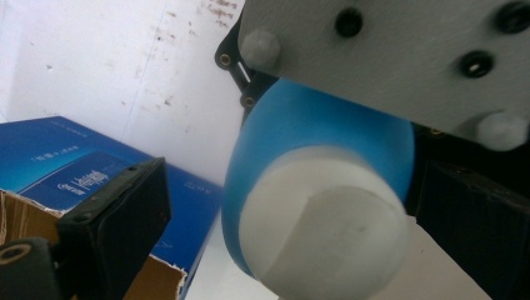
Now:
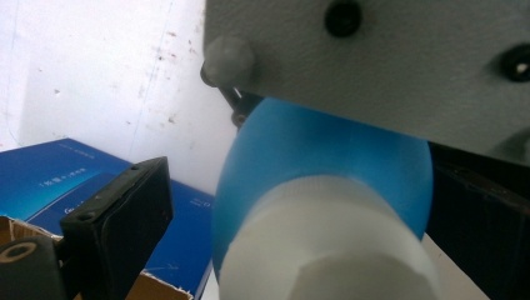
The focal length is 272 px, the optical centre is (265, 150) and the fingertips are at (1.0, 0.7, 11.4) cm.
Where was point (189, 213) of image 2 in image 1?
[183, 195]
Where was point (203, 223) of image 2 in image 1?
[197, 206]
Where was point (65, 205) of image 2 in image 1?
[58, 180]
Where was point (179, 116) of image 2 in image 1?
[175, 99]
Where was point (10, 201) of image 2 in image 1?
[2, 173]
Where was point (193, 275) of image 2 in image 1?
[187, 255]
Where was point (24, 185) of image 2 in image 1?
[14, 159]
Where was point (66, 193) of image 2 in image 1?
[59, 168]
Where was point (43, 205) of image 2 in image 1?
[35, 179]
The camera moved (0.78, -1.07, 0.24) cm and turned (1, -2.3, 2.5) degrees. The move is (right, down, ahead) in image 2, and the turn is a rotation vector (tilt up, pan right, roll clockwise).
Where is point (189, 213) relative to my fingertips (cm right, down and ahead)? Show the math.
In image 1: (183, 195)
Lens distortion: small
Corrected for the turn = (183, 195) rotated by (-1, 2.3, -2.5) degrees = (197, 203)
Parallax in y = 203 - 213 = -10 px
Pixels from centre = 203 - 150 = 53 px
Depth = (focal length * move down - pixels from centre * move ahead) / parallax = (272 * (-1.07) - 53 * 0.24) / (-10) = (-291.04 - 12.72) / (-10) = -303.76 / (-10) = 30.4 cm
Right of the camera = (x - centre x) * depth / focal length = (189 - 265) * 30.4 / 272 = -8.5 cm
Down from the camera = (y - centre y) * depth / focal length = (213 - 150) * 30.4 / 272 = 7.0 cm
From the fingertips = (right, down, depth) - fingertips = (-8.5, 7.0, 30.4) - (1.0, 0.7, 11.4) = (-9.5, 6.3, 19.0) cm
Is that point where the fingertips would close? no
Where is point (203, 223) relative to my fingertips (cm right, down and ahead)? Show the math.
In image 1: (197, 206)
Lens distortion: small
Corrected for the turn = (197, 206) rotated by (-1, 2.3, -2.5) degrees = (211, 213)
Parallax in y = 213 - 223 = -10 px
Pixels from centre = 213 - 150 = 63 px
Depth = (focal length * move down - pixels from centre * move ahead) / parallax = (272 * (-1.07) - 63 * 0.24) / (-10) = (-291.04 - 15.12) / (-10) = -306.16 / (-10) = 30.6 cm
Right of the camera = (x - centre x) * depth / focal length = (203 - 265) * 30.6 / 272 = -7.0 cm
Down from the camera = (y - centre y) * depth / focal length = (223 - 150) * 30.6 / 272 = 8.2 cm
From the fingertips = (right, down, depth) - fingertips = (-7.0, 8.2, 30.6) - (1.0, 0.7, 11.4) = (-8.0, 7.5, 19.2) cm
Is that point where the fingertips would close? no
